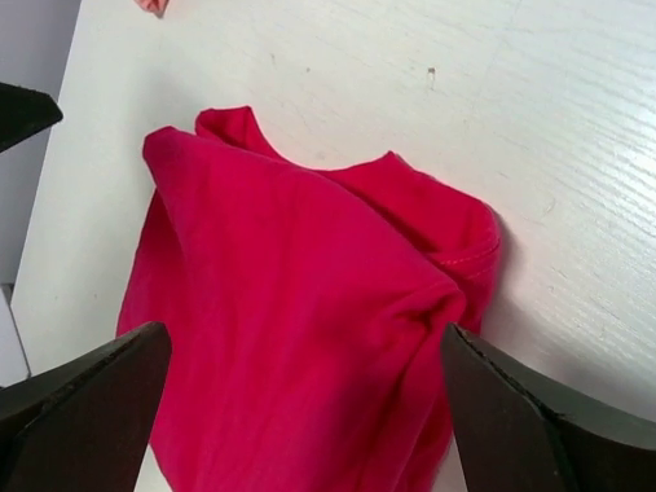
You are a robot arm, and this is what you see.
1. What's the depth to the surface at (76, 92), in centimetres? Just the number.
57.8
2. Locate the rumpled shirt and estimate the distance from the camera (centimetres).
(302, 348), 22.7 centimetres
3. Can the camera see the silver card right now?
No
